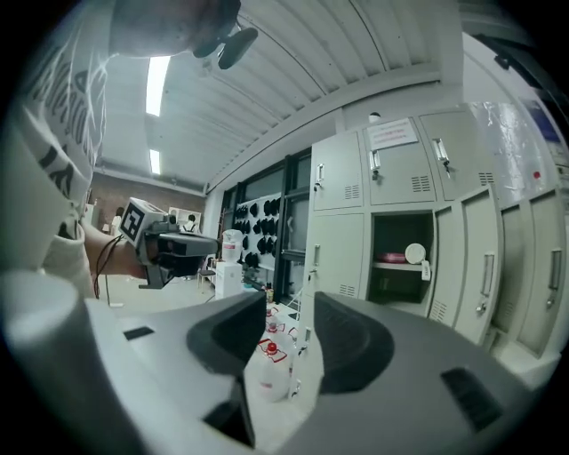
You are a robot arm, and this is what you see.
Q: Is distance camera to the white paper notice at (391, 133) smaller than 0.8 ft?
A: no
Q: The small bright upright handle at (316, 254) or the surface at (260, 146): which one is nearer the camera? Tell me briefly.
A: The small bright upright handle at (316, 254) is nearer.
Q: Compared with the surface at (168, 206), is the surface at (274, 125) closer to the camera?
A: yes
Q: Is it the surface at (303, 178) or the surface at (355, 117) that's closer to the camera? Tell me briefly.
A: It looks like the surface at (355, 117) is nearer.
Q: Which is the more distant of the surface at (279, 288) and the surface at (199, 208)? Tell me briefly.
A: Looks like the surface at (199, 208).
